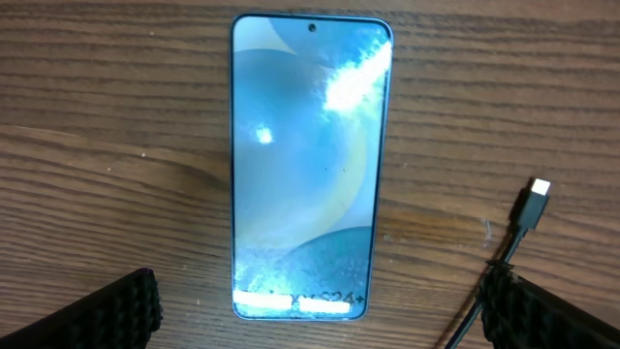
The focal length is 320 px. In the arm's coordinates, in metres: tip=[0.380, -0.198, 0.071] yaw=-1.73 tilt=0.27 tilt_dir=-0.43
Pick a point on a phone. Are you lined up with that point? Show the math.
Phone: pixel (311, 61)
Going straight down, the gripper lands at: (298, 215)
Gap right in the picture ≈ 0.005 m
Gap up in the picture ≈ 0.075 m
Picture right, in the arm's axes = (cos(yaw), sin(yaw)) = (cos(-1.73), sin(-1.73)) = (-0.159, -0.987)
Picture up, in the arm's axes = (-sin(yaw), cos(yaw)) = (0.987, -0.159)
Move = gap right × picture right + gap up × picture up = 0.005 × (-0.159, -0.987) + 0.075 × (0.987, -0.159) = (0.073, -0.017) m
New position = tip + move = (0.380, -0.198) + (0.073, -0.017) = (0.453, -0.215) m
Distance to move = √(0.073² + (-0.017)²) = 0.075 m
Lined up (within 0.02 m)? 0.075 ≥ 0.02, so no
